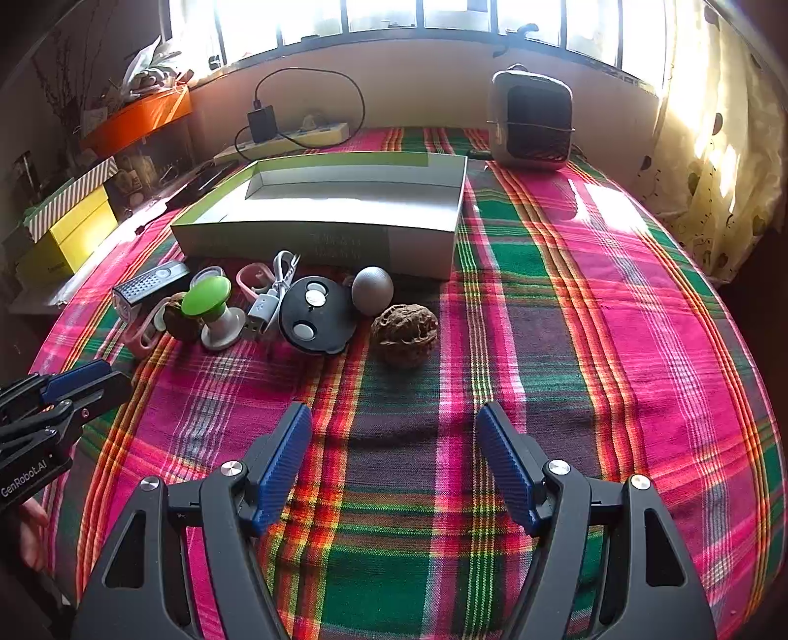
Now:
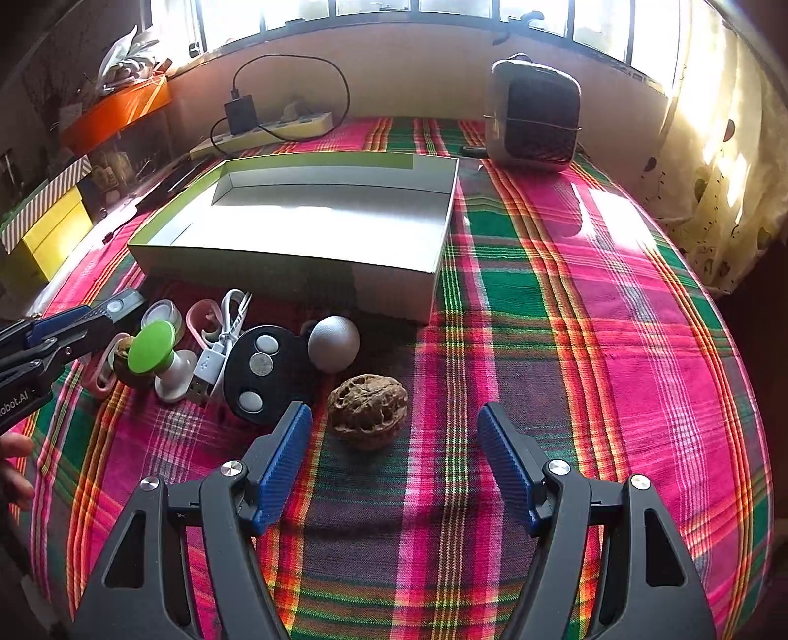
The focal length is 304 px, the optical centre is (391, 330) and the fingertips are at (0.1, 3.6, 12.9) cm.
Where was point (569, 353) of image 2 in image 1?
[569, 303]
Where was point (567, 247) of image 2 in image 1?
[564, 228]
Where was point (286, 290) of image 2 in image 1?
[326, 255]
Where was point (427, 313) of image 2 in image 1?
[448, 272]
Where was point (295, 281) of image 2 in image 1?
[335, 247]
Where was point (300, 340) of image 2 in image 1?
[343, 288]
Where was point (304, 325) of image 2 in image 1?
[344, 280]
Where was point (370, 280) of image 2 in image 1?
[402, 243]
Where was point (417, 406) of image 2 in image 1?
[444, 339]
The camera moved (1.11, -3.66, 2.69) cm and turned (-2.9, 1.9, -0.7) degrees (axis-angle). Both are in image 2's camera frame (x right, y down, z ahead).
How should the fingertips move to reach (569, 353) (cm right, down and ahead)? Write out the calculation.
Same point in image 1: (569, 303)
Lens distortion: too large to triangulate
Estimated depth ≈ 14.3 cm
Right of the camera ≈ 9.6 cm
Down from the camera ≈ 1.2 cm
From the fingertips = (right, down, depth) - fingertips = (9.6, 1.2, 14.3) - (0.1, 3.6, 12.9) = (9.5, -2.4, 1.4) cm
Between the fingers? no
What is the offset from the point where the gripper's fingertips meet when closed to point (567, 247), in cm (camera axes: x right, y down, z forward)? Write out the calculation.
Same point in image 1: (564, 228)
Lens distortion: too large to triangulate
Estimated depth ≈ 20.1 cm
Right of the camera ≈ 13.6 cm
Down from the camera ≈ -6.4 cm
From the fingertips = (right, down, depth) - fingertips = (13.6, -6.4, 20.1) - (0.1, 3.6, 12.9) = (13.5, -10.0, 7.2) cm
Between the fingers? no
